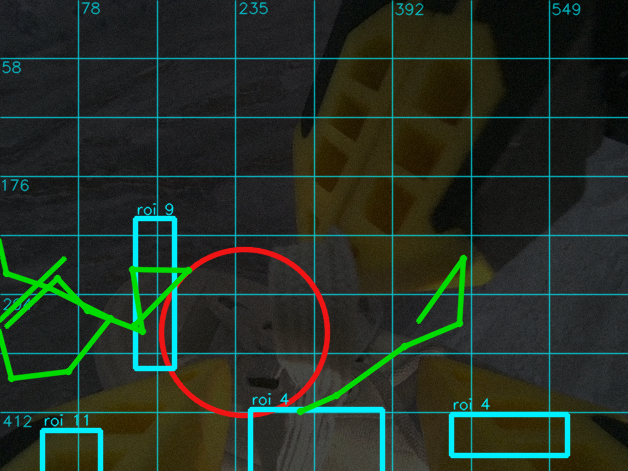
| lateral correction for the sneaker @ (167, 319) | 79 millimetres left |
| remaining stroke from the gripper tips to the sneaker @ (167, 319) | 87 millimetres |
